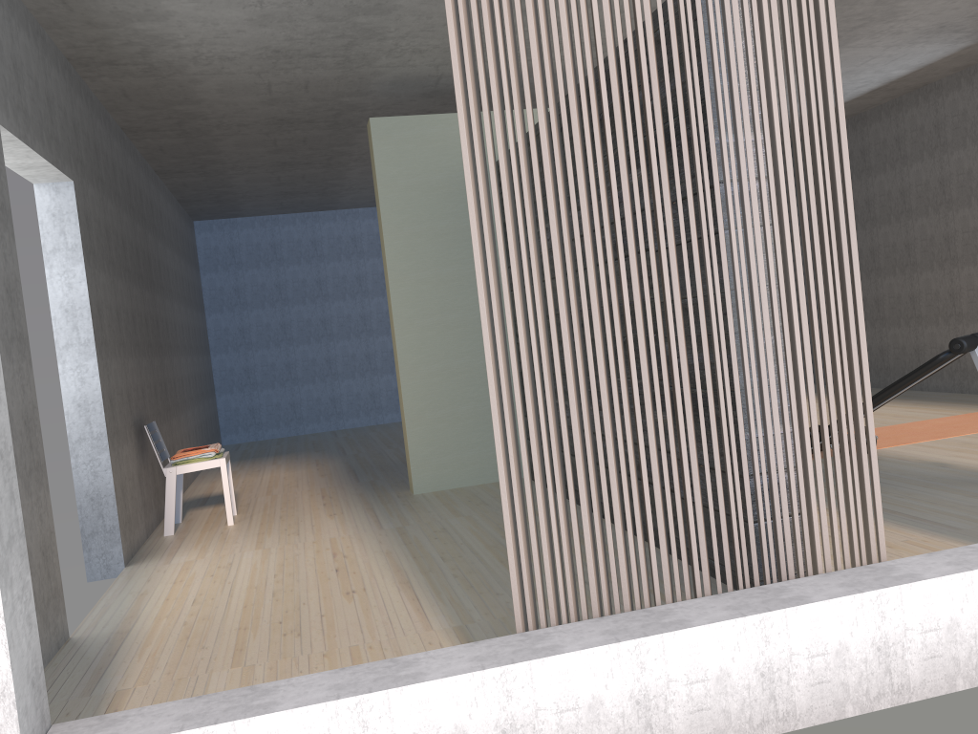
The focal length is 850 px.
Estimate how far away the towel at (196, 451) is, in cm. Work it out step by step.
Endpoints: (170, 457), (221, 448)
Actual size ≈ 33.2 cm
Apparent size = √((221 − 170)² + (457 − 448)²) = 52 px
Depth = focal length × actual size / apparent size = 850 × 33.2 / 52 = 542.7 cm
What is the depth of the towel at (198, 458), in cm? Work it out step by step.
Endpoints: (171, 464), (223, 453)
Actual size ≈ 34.4 cm
Apparent size = √((223 − 171)² + (464 − 453)²) = 53 px
Depth = focal length × actual size / apparent size = 850 × 34.4 / 53 = 551.7 cm
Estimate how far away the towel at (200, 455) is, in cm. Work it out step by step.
Endpoints: (169, 460), (223, 450)
Actual size ≈ 35.2 cm
Apparent size = √((223 − 169)² + (460 − 450)²) = 55 px
Depth = focal length × actual size / apparent size = 850 × 35.2 / 55 = 544.0 cm
